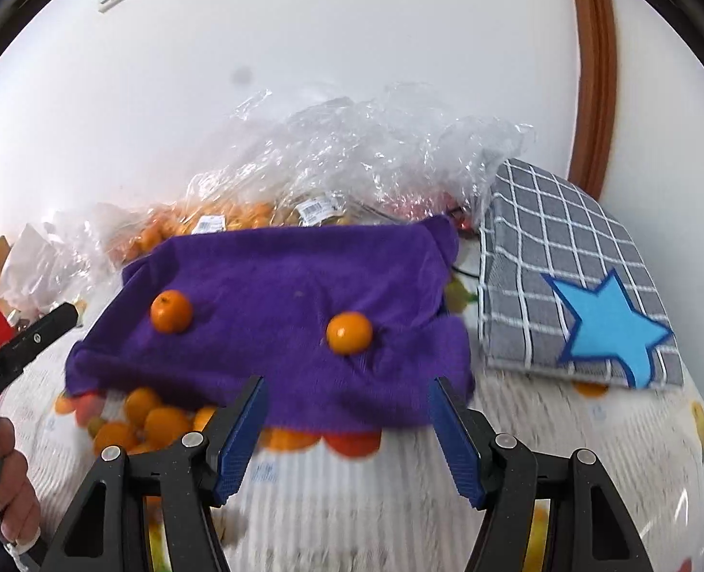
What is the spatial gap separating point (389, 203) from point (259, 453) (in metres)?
0.301

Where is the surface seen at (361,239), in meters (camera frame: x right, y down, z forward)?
(0.011, -0.050, 0.316)

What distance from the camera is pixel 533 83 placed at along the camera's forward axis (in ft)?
1.129

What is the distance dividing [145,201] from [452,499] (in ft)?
2.052

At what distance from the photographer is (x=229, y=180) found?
1.318ft

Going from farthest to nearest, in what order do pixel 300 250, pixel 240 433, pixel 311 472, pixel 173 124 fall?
pixel 173 124 > pixel 300 250 > pixel 311 472 > pixel 240 433

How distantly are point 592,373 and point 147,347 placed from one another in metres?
0.389

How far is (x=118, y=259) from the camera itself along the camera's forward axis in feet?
1.109

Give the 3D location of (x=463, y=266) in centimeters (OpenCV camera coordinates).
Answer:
(12.3, -2.2, 31.0)

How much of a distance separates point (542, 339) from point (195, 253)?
383 millimetres

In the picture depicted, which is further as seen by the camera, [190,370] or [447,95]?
[447,95]

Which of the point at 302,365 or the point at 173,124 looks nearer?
the point at 302,365

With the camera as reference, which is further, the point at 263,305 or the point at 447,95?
the point at 447,95

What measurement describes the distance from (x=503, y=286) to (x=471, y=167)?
0.133 meters

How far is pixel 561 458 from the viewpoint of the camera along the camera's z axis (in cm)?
6.2

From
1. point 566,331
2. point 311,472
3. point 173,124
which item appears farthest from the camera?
point 173,124

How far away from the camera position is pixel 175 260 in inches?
12.98

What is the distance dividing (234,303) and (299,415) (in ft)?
0.497

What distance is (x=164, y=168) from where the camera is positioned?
0.420 metres

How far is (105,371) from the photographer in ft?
0.602

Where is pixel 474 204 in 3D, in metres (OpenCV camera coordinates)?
(0.136, -0.092, 0.303)

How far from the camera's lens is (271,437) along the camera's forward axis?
173 mm

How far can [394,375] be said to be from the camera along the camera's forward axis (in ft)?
0.640
